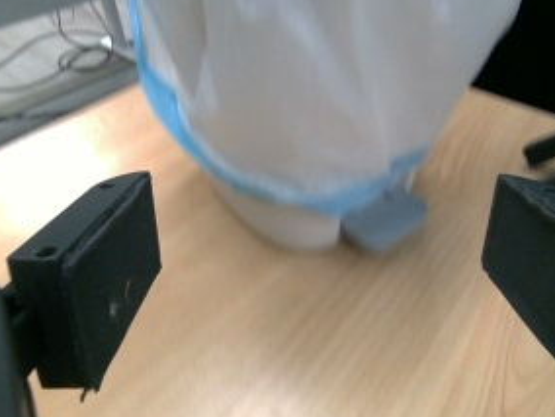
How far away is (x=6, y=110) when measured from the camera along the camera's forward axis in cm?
166.7

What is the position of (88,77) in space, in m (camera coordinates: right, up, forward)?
(-0.807, 0.563, 1.841)

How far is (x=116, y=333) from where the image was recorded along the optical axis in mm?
86

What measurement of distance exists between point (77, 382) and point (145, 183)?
0.04 m

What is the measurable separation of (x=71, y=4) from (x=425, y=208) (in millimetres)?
1936

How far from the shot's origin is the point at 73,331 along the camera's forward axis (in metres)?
0.07

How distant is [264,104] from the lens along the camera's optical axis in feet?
0.76

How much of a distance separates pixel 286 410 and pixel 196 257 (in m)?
0.14

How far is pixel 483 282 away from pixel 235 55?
24.5 centimetres

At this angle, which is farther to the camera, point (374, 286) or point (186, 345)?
point (374, 286)

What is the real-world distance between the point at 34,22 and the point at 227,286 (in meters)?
2.52

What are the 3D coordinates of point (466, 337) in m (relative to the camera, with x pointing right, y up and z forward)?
(0.130, -0.089, 0.286)

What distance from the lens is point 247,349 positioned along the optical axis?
287 mm

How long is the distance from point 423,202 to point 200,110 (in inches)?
7.49

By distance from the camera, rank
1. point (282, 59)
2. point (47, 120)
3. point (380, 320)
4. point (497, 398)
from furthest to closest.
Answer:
point (47, 120) > point (380, 320) > point (497, 398) > point (282, 59)

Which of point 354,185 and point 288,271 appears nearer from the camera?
point 354,185

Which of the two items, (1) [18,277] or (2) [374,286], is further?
(2) [374,286]

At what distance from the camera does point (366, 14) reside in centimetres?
20.1

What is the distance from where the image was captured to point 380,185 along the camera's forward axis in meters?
0.30

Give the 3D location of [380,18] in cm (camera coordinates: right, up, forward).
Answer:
(5.1, 9.3, 20.5)

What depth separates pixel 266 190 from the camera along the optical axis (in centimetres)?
27.7

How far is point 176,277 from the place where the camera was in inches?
12.97

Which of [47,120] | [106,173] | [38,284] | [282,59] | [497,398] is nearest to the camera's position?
[38,284]
